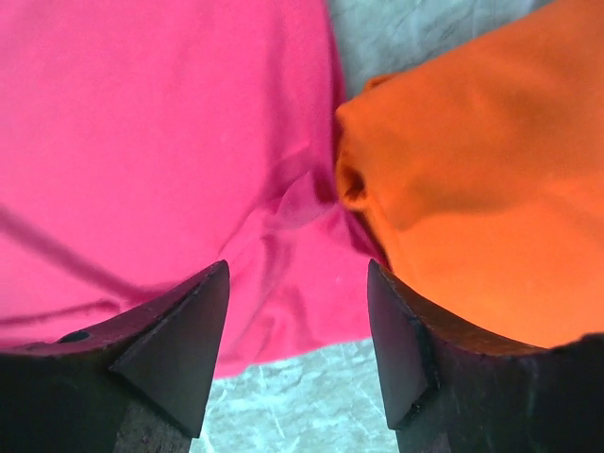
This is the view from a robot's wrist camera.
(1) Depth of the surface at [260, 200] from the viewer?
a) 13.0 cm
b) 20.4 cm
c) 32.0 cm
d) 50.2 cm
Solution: b) 20.4 cm
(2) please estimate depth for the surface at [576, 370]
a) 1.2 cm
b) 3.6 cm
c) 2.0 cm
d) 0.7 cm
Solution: b) 3.6 cm
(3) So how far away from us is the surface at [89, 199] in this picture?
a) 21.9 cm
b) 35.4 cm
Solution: a) 21.9 cm
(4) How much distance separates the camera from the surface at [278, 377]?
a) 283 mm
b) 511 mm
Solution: a) 283 mm
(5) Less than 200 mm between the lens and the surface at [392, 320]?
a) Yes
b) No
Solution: a) Yes
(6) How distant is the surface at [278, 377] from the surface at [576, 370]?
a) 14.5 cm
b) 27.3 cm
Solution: b) 27.3 cm
